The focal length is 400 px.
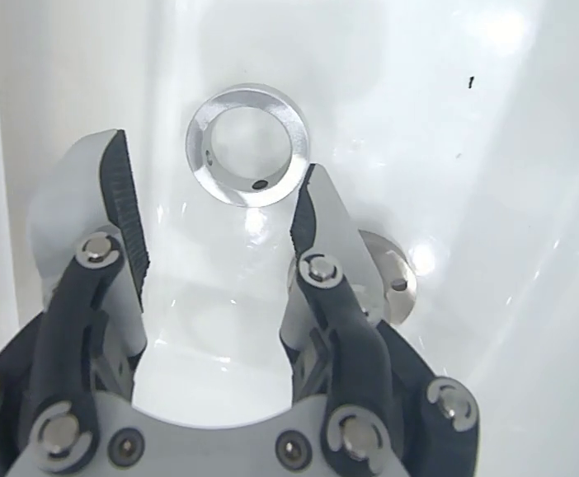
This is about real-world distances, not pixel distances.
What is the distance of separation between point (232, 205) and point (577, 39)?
0.476 feet

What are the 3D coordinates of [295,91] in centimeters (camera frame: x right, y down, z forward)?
(0.3, -5.9, 15.6)

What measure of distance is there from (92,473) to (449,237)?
0.165 meters

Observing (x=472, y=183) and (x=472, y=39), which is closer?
(x=472, y=39)

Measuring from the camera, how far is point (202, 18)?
0.466 feet

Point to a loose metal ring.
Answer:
[249, 146]

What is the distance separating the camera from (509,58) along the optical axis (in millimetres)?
149

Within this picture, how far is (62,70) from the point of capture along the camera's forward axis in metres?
0.152

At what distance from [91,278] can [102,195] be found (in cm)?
2.4

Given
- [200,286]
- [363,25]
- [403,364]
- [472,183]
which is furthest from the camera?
[200,286]

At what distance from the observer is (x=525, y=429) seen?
0.238 meters

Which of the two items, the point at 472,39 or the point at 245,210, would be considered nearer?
the point at 472,39

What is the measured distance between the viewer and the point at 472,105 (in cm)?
15.8

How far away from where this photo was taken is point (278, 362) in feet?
0.742

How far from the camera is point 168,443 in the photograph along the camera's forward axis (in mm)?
63

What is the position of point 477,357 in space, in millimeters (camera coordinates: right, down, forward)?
(90, 56, 218)

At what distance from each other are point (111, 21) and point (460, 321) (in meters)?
0.208

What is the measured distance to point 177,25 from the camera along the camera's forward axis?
5.63 inches
